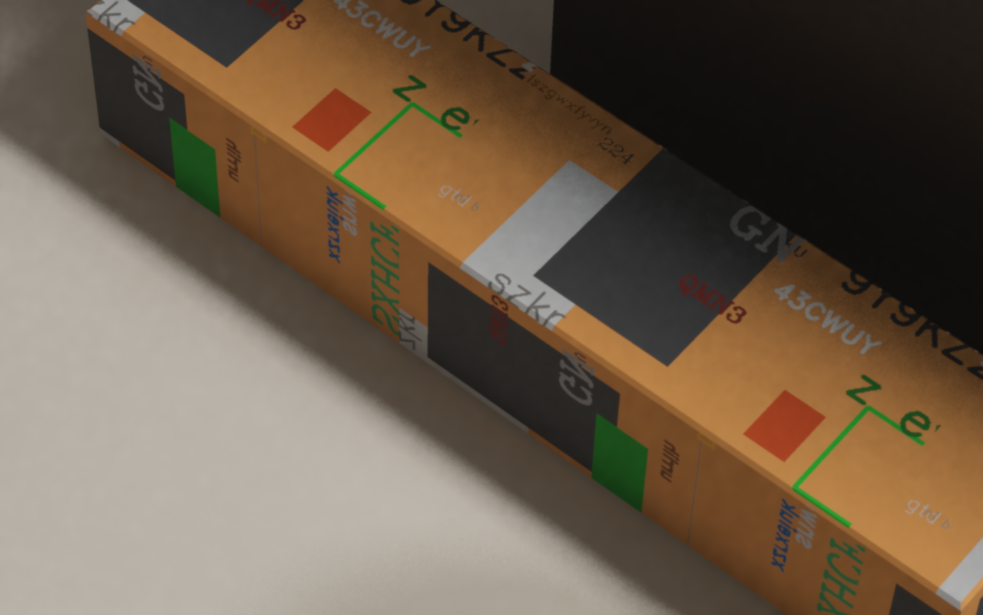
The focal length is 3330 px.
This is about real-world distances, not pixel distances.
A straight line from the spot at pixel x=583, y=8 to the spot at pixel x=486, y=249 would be 6 centimeters long.
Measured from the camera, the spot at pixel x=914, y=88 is 56 centimeters away.
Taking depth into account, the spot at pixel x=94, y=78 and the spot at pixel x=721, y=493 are 14 centimeters apart.
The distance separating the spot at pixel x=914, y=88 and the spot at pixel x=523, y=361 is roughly 8 centimeters.
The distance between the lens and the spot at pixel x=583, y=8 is 60 centimeters.
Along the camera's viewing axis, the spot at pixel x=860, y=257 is 60 centimeters out.
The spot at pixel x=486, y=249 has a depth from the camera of 56 centimeters.
